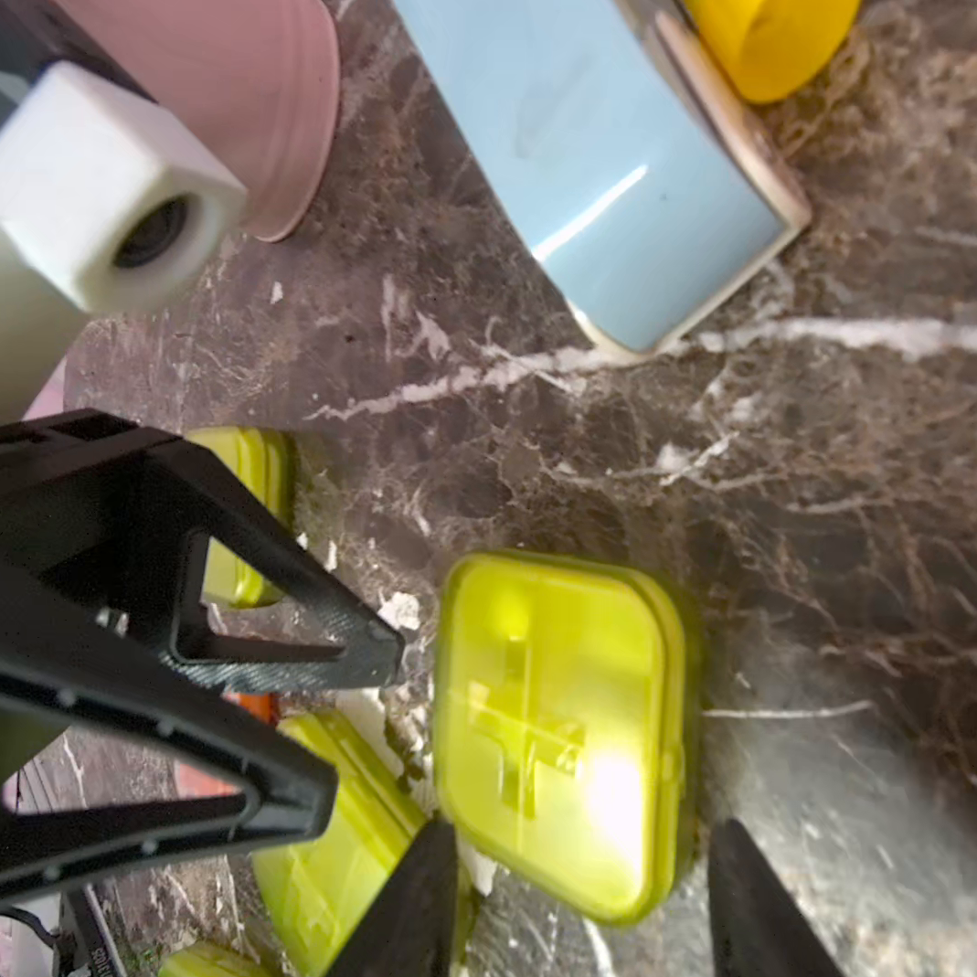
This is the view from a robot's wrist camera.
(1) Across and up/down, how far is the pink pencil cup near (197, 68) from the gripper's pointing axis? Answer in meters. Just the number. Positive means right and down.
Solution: -0.124, -0.117
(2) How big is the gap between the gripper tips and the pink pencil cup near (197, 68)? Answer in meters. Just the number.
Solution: 0.242
